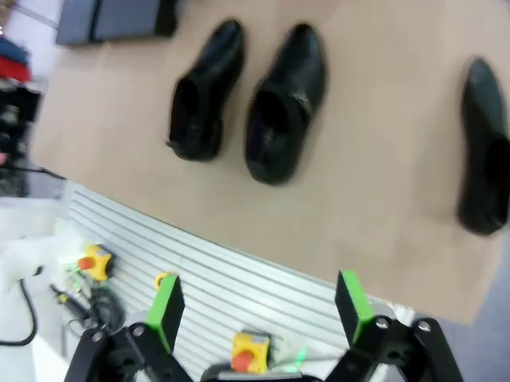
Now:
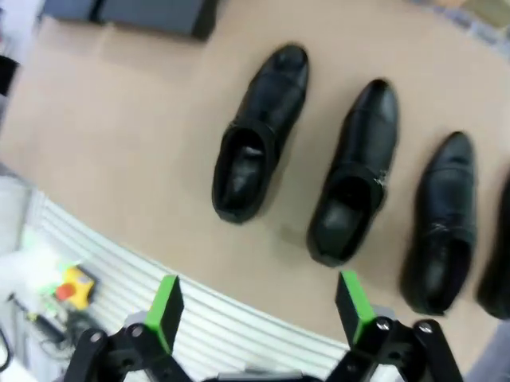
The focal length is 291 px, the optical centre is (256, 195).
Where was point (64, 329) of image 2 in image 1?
[88, 307]
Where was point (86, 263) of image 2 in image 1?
[106, 242]
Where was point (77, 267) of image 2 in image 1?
[98, 245]
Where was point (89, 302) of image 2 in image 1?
[108, 275]
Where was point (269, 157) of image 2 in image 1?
[205, 100]
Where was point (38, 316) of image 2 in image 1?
[68, 298]
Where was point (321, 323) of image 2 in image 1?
[283, 251]
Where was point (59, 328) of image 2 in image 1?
[84, 306]
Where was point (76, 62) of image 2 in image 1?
[85, 74]
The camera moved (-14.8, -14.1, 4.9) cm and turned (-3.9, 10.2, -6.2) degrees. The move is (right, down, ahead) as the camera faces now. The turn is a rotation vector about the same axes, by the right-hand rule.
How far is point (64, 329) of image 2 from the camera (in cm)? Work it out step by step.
Match in image 1: (88, 307)
Lens distortion: too large to triangulate
Depth by eye: about 63.0 cm
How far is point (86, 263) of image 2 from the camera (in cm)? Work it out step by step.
Match in image 1: (106, 242)
Lens distortion: too large to triangulate
Depth by eye: about 63.5 cm
